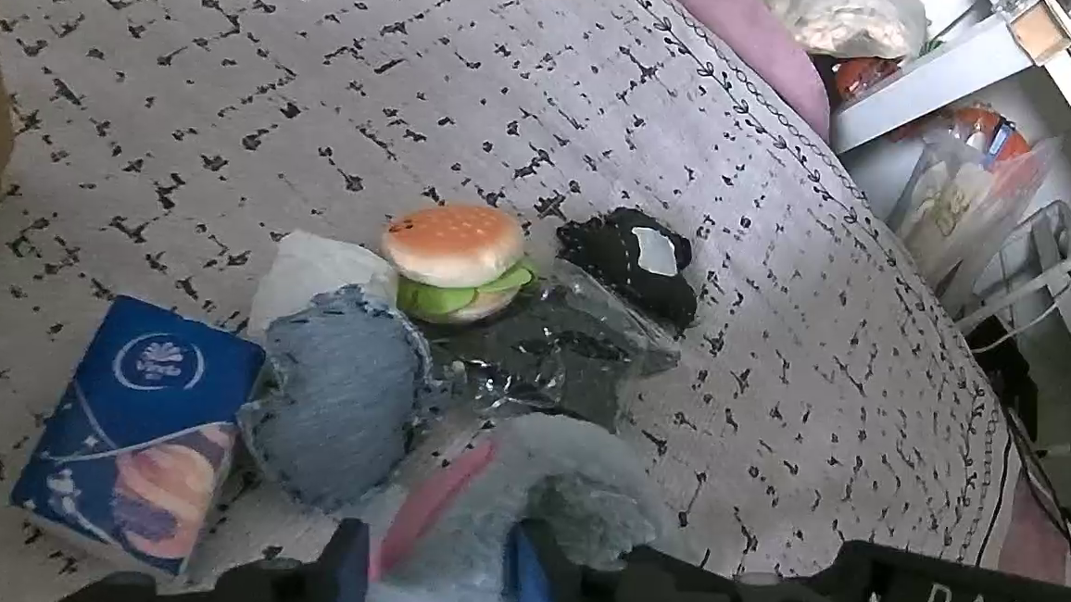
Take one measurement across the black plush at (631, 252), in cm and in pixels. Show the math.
Actual size ≈ 5.9 cm
Edges: (583, 221), (696, 295)
Size in pixels = √((696 − 583)² + (295 − 221)²) = 135 px
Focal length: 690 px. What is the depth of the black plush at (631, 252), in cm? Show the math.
Distance = focal length × actual size / size in pixels = 690 × 5.9 / 135 = 30.2 cm
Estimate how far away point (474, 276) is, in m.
0.212
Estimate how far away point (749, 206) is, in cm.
35.6
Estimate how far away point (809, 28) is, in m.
0.539
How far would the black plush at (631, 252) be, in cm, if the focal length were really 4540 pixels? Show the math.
Distance = focal length × actual size / size in pixels = 4540 × 5.9 / 135 = 198.4 cm
